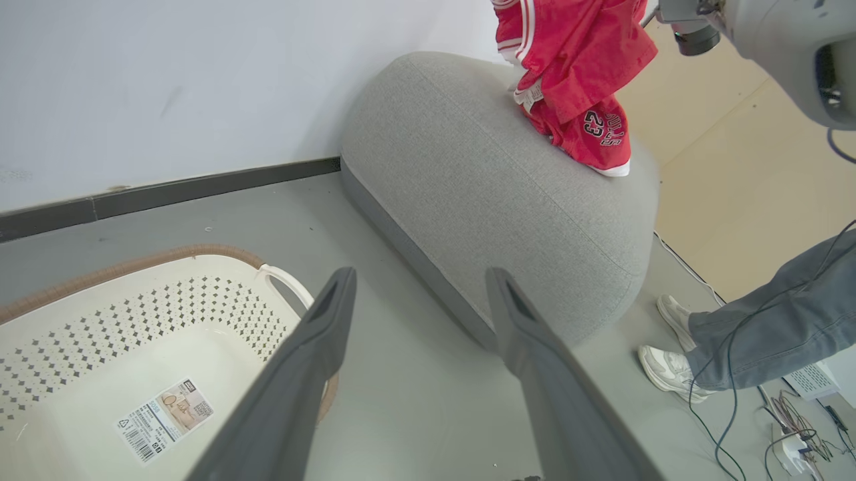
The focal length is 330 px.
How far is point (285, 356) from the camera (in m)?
0.07
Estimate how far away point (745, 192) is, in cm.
151.2
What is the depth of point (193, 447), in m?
0.34
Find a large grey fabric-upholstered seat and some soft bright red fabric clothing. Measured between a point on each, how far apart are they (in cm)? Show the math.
Large grey fabric-upholstered seat: at (481, 200), depth ~ 47.7 cm
Soft bright red fabric clothing: at (582, 59), depth ~ 41.0 cm
Offset across the image ~ 21.1 cm
Depth offset = 47.7 - 41.0 = 6.7 cm
Distance = sqrt(offset across the image**2 + depth offset**2) = sqrt(21.1**2 + 6.7**2) = 22.1 cm
